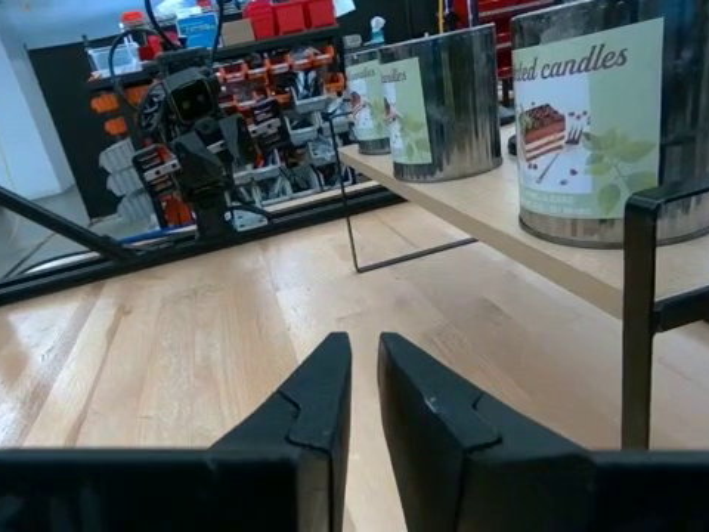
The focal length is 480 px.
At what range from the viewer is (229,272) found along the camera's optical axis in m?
0.644

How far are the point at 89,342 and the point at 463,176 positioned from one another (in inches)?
17.66

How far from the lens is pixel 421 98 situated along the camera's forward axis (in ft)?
0.992

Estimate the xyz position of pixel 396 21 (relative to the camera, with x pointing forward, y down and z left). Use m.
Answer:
(4.792, -2.436, -0.410)

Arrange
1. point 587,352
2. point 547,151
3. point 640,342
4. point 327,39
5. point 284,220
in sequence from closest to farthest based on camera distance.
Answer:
point 640,342 → point 547,151 → point 587,352 → point 284,220 → point 327,39

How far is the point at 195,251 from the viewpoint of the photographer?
28.87 inches

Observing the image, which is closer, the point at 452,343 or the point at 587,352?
the point at 587,352

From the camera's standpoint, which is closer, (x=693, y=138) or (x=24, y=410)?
(x=693, y=138)

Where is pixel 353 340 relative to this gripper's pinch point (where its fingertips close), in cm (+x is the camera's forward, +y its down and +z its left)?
(32.4, 4.8, 0.4)

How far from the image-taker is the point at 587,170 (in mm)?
183

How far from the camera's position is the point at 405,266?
1.854ft

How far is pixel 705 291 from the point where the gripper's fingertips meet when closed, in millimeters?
117

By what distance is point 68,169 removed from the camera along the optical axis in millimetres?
4567

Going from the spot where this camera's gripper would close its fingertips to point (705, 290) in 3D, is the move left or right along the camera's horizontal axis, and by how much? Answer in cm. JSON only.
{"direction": "right", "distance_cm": 10.7}

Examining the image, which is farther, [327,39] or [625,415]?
[327,39]

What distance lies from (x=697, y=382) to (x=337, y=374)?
33.5 centimetres

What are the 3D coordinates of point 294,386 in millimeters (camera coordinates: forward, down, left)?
(75, 19, 10)

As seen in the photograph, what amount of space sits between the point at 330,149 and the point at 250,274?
6.211 ft

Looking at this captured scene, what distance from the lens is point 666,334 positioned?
1.225 ft

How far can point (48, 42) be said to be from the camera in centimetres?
417.7

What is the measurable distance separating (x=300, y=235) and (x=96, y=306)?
12.06 inches

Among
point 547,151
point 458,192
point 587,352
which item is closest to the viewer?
point 547,151

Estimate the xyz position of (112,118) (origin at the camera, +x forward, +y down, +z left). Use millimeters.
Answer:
(2793, -895, 1473)

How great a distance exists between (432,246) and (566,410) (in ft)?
1.029

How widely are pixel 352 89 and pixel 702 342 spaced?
33.9 centimetres

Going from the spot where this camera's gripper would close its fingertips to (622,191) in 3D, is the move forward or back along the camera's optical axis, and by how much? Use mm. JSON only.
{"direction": "forward", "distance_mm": 71}

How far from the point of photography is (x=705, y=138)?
0.572 ft
